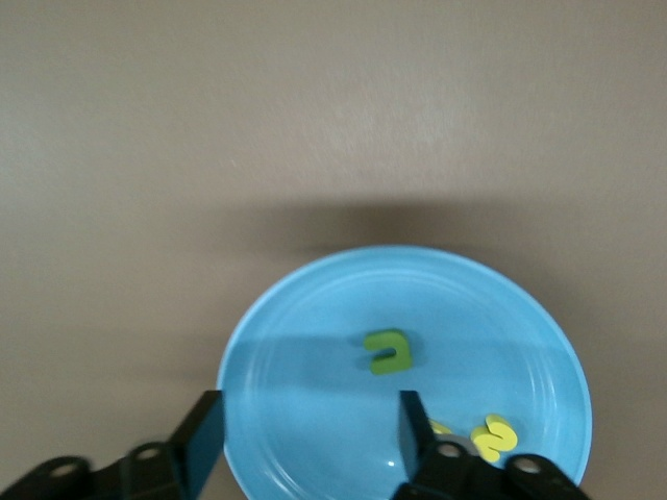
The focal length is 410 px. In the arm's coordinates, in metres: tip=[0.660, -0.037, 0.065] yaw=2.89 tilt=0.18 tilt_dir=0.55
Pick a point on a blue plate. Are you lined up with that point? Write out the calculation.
Blue plate: at (314, 419)
Going straight down, the gripper lands at: (332, 342)
Gap right in the image ≈ -0.012 m
Gap up in the image ≈ -0.049 m
Image right, in the arm's axes = (cos(yaw), sin(yaw)) = (cos(2.89), sin(2.89)) = (-0.969, 0.249)
Image up, in the arm's axes = (-sin(yaw), cos(yaw)) = (-0.249, -0.969)
Move = gap right · image right + gap up · image up = -0.012 · (-0.969, 0.249) + (-0.049) · (-0.249, -0.969) = (0.024, 0.044) m
New position = tip + move = (0.660, -0.037) + (0.024, 0.044) = (0.684, 0.007) m
Length of the move = √(0.024² + 0.044²) = 0.050 m
Lined up (within 0.02 m)? 0.050 ≥ 0.02, so no
